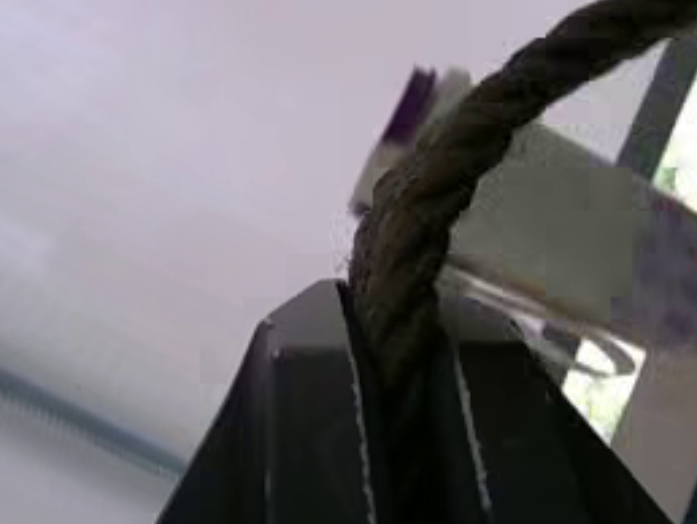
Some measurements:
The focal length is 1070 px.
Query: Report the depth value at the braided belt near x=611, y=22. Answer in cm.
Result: 8 cm.
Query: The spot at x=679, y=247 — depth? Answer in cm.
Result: 48 cm.
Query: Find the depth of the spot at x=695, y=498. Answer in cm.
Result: 44 cm.
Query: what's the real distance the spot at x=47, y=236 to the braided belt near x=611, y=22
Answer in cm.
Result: 74 cm.
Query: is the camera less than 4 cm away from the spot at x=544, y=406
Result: No.
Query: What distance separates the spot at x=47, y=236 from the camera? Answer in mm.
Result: 775 mm.
